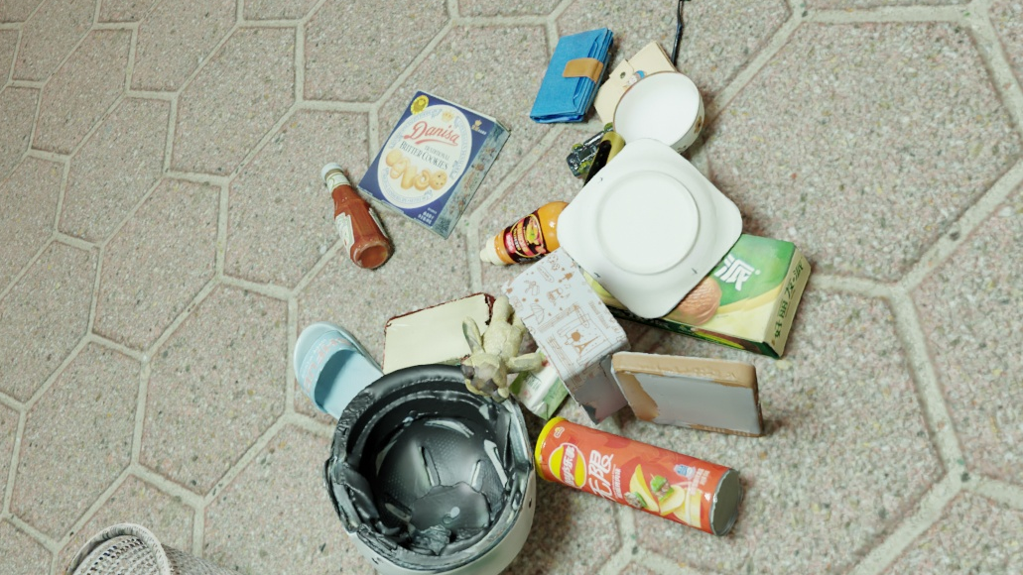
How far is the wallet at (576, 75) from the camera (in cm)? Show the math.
Opposite edges: (592, 29), (555, 122)
Physical size ≈ 13.7 cm
Size in the image = sqrt((592 - 555)^2 + (122 - 29)^2) = 100 px
Focal length ≈ 910 px
Depth = focal length * physical size / size in the image = 910 * 13.7 / 100 = 124.7 cm
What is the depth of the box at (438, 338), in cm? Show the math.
Opposite edges: (384, 349), (489, 319)
Physical size ≈ 13.9 cm
Size in the image = sqrt((489 - 384)^2 + (349 - 319)^2) = 109 px
Depth = focal length * physical size / size in the image = 910 * 13.9 / 109 = 116.0 cm
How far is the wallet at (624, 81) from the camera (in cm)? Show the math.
Opposite edges: (595, 108), (665, 51)
Physical size ≈ 11.9 cm
Size in the image = sqrt((665 - 595)^2 + (108 - 51)^2) = 90 px
Depth = focal length * physical size / size in the image = 910 * 11.9 / 90 = 120.3 cm
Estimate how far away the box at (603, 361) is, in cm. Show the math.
Opposite edges: (508, 284), (758, 436)
Physical size ≈ 29.4 cm
Size in the image = sqrt((758 - 508)^2 + (436 - 284)^2) = 293 px
Depth = focal length * physical size / size in the image = 910 * 29.4 / 293 = 91.3 cm
